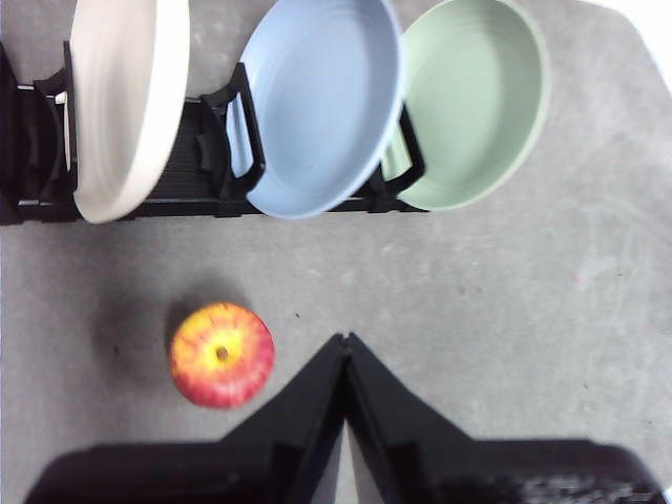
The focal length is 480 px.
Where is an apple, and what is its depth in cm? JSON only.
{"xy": [223, 351], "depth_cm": 32.5}
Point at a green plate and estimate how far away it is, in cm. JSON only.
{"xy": [479, 83], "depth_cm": 45.1}
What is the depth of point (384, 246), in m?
0.490
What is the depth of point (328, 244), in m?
0.464
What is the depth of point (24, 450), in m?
0.309
